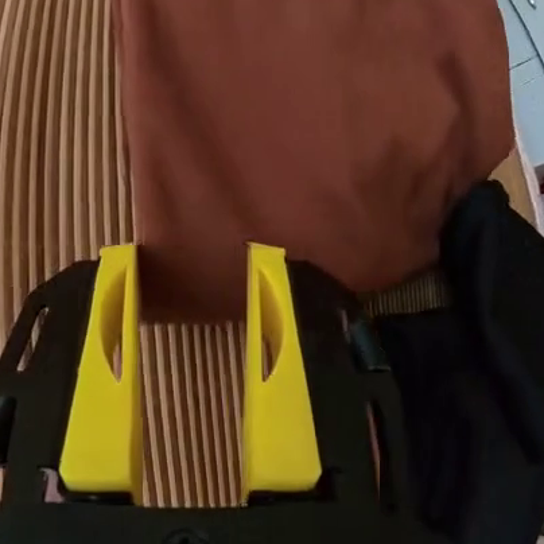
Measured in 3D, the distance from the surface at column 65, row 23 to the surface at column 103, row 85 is 4.7 cm.
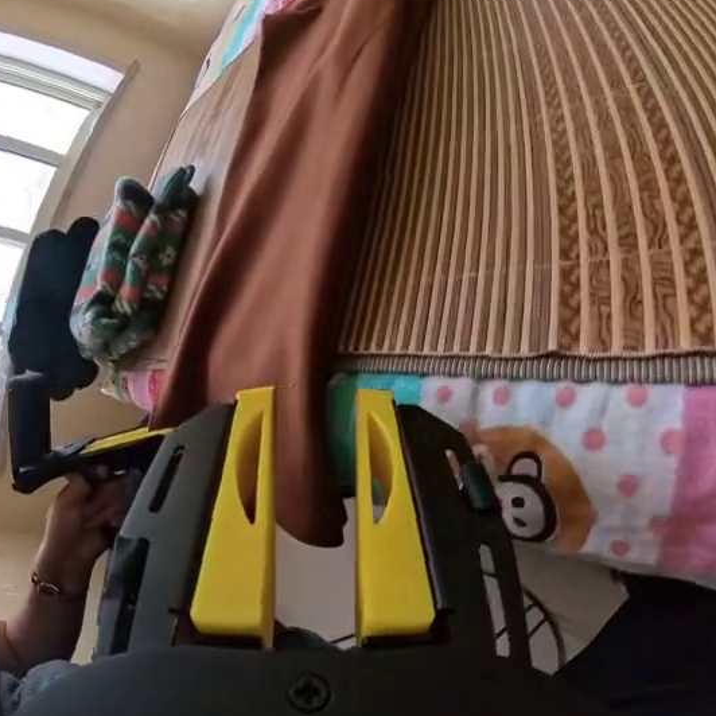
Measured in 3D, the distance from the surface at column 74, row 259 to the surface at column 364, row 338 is 68.7 cm.
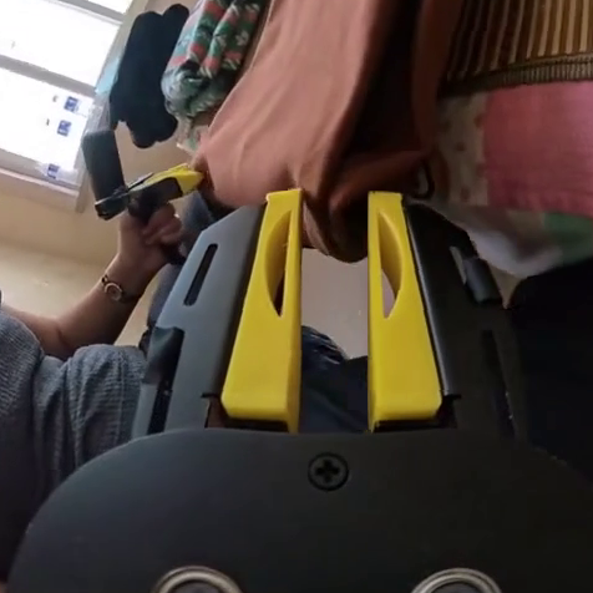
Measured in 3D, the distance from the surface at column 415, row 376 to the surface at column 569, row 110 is 13.9 cm.
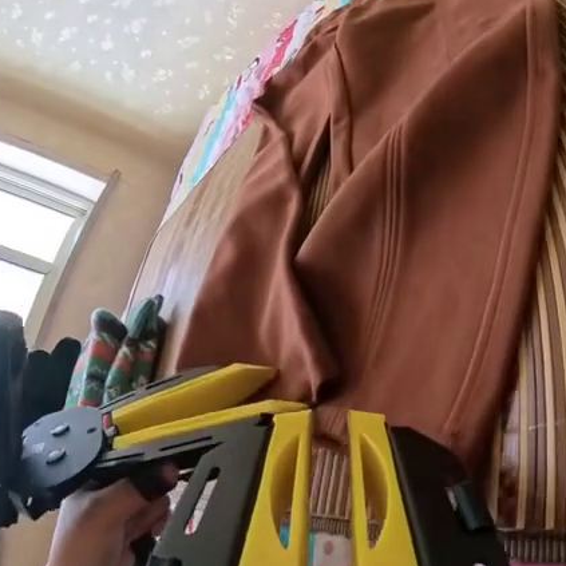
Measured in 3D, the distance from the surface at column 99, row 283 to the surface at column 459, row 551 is 171.6 cm.
